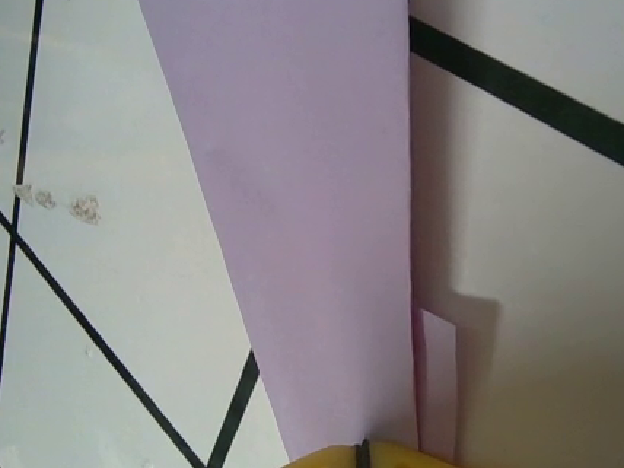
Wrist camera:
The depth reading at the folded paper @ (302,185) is 91 mm.
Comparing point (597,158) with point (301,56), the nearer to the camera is point (597,158).
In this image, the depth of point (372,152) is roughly 81 mm.
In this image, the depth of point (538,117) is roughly 68 mm.
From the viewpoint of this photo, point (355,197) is 84 mm away.
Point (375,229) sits 83 mm from the camera.
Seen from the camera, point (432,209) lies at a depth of 80 mm.
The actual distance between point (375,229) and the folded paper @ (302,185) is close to 15 mm.
